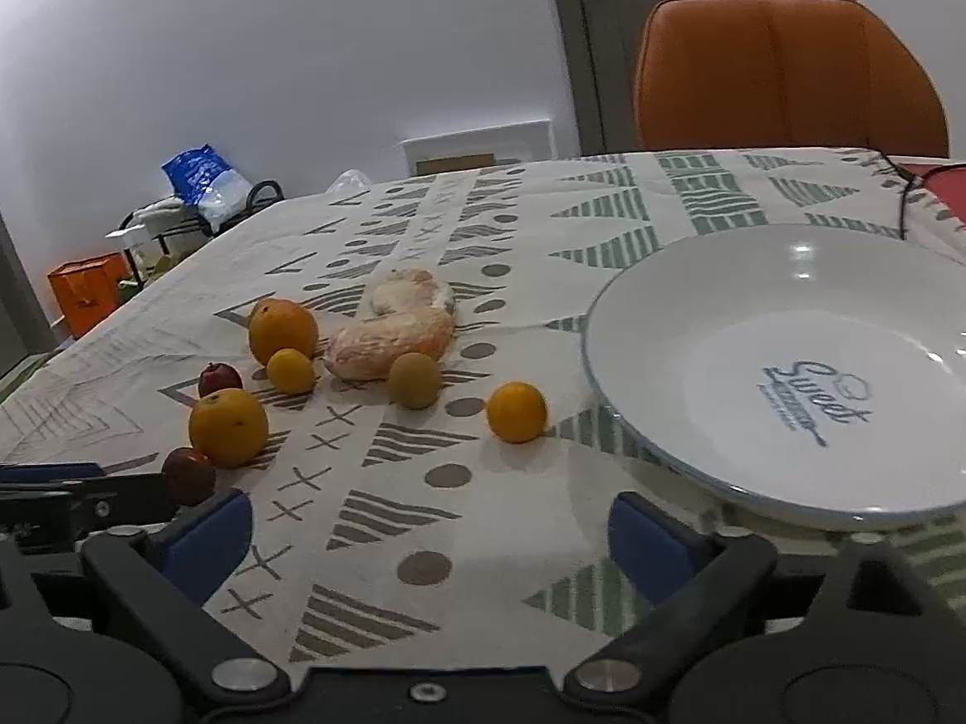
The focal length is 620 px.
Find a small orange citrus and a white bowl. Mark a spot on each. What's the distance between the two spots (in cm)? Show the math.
Small orange citrus: at (516, 410), depth ≈ 24.3 cm
White bowl: at (909, 300), depth ≈ 22.8 cm
Difference across the image ≈ 19.9 cm
Depth difference = 24.3 - 22.8 = 1.5 cm
Total distance = sqrt(difference across the image^2 + depth difference^2) = sqrt(19.9^2 + 1.5^2) = 20.0 cm
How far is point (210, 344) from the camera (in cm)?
39.4
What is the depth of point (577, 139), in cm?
169.0
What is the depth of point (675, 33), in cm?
69.3
